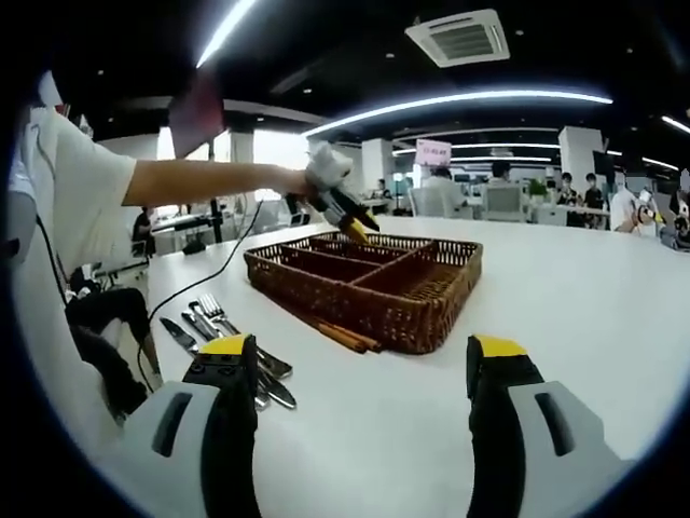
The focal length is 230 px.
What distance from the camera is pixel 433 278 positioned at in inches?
13.34

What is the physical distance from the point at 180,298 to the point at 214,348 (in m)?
0.30

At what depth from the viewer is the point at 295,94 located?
3.13 meters

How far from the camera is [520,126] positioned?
3122mm

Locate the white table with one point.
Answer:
[561,324]

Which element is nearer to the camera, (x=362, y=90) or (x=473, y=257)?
(x=473, y=257)

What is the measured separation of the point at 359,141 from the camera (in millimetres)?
5302

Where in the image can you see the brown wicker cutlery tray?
(372, 283)

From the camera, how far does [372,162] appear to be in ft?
16.84

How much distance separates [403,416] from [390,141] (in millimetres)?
5563

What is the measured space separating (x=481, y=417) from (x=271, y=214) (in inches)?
143.23

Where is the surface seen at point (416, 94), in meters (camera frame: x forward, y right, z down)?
(3.039, 0.969, -2.350)

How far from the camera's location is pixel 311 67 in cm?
235.5

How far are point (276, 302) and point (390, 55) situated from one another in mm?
2969

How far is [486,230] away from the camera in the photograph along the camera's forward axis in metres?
0.75

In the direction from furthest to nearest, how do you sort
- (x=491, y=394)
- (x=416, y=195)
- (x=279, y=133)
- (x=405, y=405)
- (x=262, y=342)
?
(x=279, y=133) > (x=416, y=195) > (x=262, y=342) > (x=405, y=405) > (x=491, y=394)

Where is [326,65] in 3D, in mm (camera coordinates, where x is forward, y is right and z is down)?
(2326, -393, -2294)

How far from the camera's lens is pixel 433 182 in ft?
7.28

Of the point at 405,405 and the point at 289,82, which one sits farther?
the point at 289,82

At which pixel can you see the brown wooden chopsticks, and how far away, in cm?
(334,330), 21.9 cm
